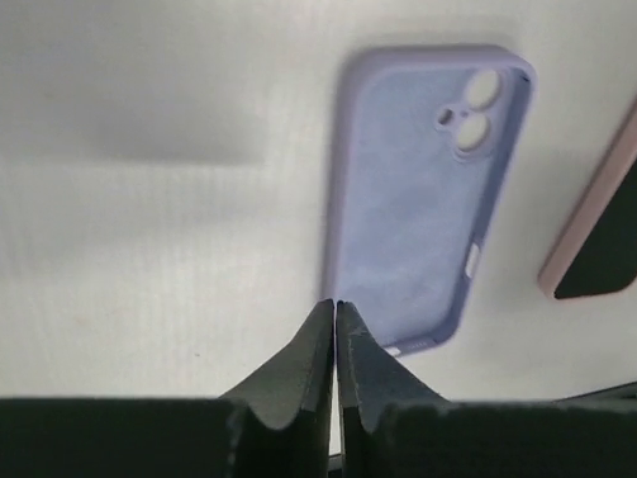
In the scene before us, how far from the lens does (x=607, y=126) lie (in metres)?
0.223

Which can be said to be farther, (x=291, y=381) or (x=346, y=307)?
(x=346, y=307)

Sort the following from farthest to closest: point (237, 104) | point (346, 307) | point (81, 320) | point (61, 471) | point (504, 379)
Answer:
point (504, 379)
point (81, 320)
point (237, 104)
point (346, 307)
point (61, 471)

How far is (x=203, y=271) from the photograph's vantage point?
0.630ft

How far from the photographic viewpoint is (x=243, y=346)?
224 millimetres

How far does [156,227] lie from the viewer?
174 millimetres

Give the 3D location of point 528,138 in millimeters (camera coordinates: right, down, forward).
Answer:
(90, -43, 210)

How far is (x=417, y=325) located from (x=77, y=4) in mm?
204

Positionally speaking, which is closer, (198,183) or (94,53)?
(94,53)

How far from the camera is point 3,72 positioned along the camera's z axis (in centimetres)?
13.2

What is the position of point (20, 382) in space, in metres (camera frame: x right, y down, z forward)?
(-0.114, 0.055, 0.193)

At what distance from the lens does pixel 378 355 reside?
9.9 cm

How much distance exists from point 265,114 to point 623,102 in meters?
0.165

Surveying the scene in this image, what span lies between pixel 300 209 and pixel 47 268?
8.9 cm

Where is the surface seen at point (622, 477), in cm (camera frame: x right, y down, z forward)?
(1.9, 1.5, 3.0)

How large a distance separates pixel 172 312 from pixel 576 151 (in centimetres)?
19.3

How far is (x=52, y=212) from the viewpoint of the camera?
158mm

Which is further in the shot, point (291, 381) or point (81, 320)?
point (81, 320)

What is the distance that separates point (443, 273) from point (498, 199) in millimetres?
47

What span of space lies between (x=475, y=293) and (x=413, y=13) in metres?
0.155

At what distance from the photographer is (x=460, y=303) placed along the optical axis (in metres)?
0.255

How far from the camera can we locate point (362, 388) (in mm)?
82

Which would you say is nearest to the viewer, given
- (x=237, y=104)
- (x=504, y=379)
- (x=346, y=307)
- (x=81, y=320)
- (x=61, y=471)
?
(x=61, y=471)
